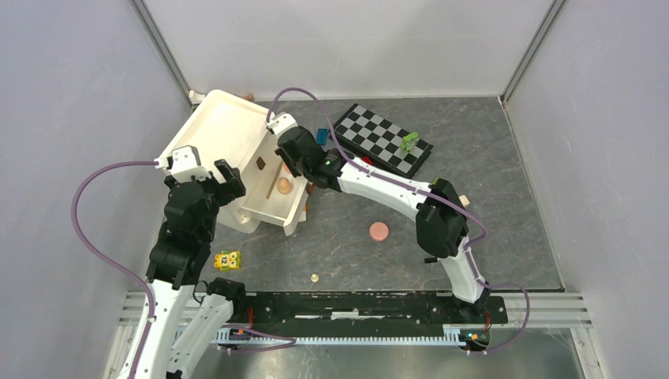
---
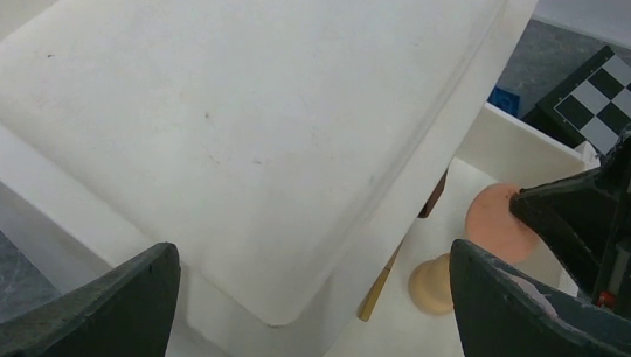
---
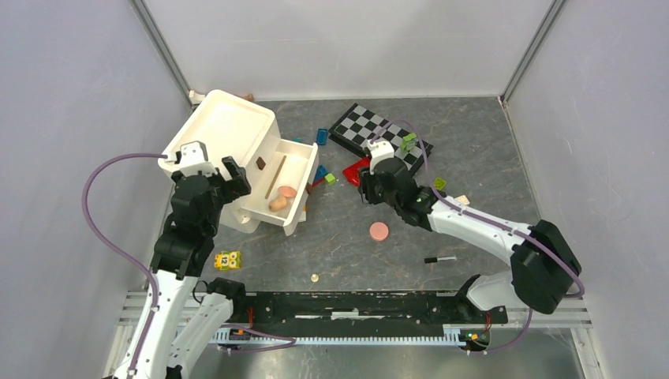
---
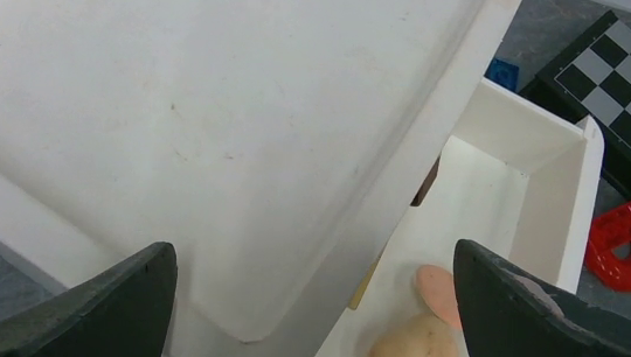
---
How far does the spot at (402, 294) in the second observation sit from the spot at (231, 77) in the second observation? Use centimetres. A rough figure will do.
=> 21
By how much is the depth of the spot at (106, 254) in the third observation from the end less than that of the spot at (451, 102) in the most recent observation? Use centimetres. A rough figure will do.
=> 5
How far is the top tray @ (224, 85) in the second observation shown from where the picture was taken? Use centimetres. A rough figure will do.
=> 22
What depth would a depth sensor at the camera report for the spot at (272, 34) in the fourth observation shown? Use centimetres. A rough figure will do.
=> 21
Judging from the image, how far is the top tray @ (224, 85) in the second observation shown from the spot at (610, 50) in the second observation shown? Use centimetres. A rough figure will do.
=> 56
